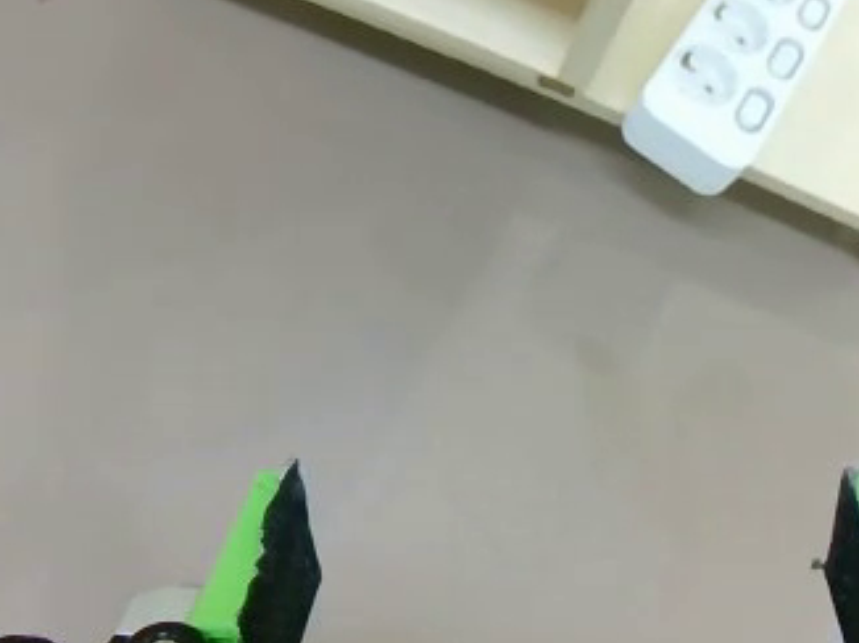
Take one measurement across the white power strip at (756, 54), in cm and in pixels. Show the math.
Real size ~ 6.9 cm
Edge pixels: (695, 14), (798, 82)
Size in the image = sqrt((798 - 695)**2 + (82 - 14)**2) = 123 px
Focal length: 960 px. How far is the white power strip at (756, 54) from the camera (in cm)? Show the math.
Depth = focal length * real size / size in the image = 960 * 6.9 / 123 = 53.9 cm
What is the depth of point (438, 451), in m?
0.502
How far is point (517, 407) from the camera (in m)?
0.518
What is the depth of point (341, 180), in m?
0.543
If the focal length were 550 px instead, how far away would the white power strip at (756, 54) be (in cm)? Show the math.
Depth = focal length * real size / size in the image = 550 * 6.9 / 123 = 30.9 cm
